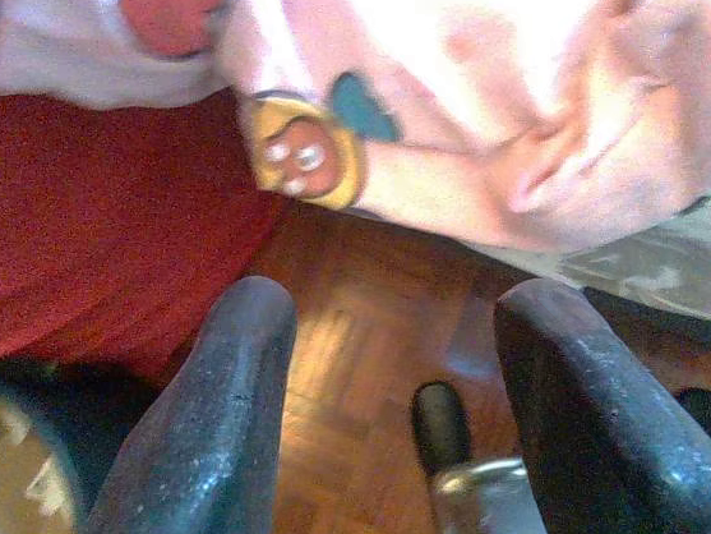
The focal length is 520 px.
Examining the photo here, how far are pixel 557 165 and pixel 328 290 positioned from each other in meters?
0.461

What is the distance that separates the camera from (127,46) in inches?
11.10

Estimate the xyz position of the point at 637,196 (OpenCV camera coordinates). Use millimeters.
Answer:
(138, -34, 251)

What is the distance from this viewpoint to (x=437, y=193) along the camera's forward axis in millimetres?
314

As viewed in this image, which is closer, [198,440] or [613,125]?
[198,440]

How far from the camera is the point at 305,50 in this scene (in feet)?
0.935

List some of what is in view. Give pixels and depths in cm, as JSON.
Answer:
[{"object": "parquet floor", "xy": [354, 355], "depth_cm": 68.1}]

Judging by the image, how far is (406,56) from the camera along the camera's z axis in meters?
0.273

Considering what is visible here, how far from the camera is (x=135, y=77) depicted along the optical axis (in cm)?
30.7

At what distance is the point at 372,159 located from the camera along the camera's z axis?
0.315 meters

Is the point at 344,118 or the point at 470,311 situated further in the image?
the point at 470,311

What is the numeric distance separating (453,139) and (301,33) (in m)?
0.101

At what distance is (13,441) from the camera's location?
0.540m

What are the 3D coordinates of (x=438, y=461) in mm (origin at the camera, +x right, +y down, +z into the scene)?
(101, 239, 621)

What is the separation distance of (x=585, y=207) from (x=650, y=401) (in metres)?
0.219

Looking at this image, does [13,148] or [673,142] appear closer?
[673,142]

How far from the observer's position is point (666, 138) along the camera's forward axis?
0.230 m

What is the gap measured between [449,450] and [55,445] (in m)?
0.423
